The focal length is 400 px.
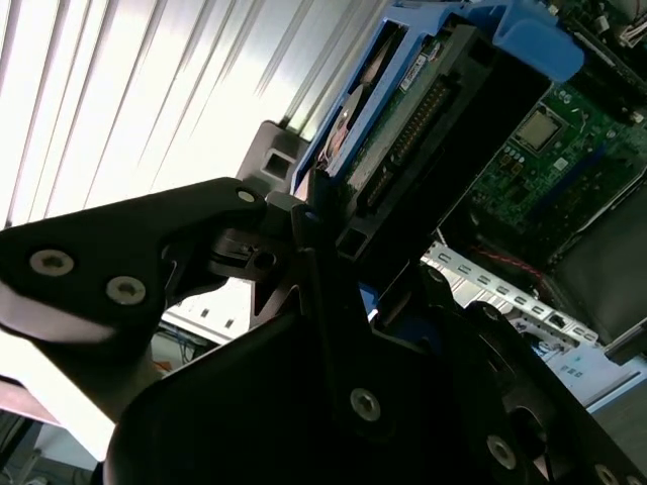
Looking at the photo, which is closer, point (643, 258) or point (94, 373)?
point (94, 373)

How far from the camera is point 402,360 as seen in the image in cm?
8.7

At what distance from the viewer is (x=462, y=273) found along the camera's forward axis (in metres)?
0.336

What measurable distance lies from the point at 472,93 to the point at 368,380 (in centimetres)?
7.7

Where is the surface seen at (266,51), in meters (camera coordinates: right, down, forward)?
(-0.057, -0.193, 0.405)

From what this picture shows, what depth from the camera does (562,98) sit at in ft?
1.340

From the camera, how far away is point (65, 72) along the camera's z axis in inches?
16.37

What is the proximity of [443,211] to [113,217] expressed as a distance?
3.47 inches

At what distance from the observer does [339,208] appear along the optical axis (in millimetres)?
138

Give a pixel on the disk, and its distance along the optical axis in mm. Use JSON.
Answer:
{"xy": [404, 110], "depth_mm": 117}

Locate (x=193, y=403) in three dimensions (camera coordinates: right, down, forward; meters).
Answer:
(-0.020, 0.025, 0.060)

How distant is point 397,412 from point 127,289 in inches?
2.06

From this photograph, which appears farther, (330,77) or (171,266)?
(330,77)

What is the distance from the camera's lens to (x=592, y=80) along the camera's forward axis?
39.4 centimetres

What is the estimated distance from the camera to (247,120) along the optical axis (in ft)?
1.453

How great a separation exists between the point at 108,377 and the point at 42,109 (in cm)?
49.0

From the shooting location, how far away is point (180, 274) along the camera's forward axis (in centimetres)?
9.8

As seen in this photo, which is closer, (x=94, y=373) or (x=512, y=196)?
(x=94, y=373)
